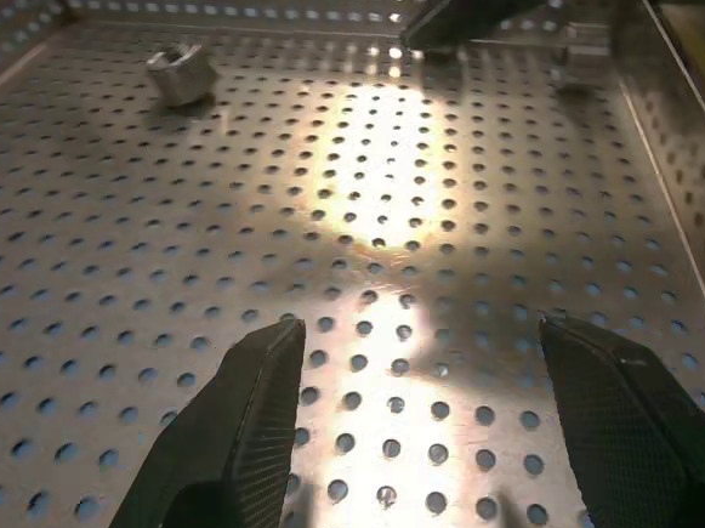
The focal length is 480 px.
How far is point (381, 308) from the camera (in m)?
0.188
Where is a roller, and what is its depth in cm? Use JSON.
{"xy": [181, 73], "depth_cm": 27.6}
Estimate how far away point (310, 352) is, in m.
0.177
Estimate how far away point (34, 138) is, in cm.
26.9
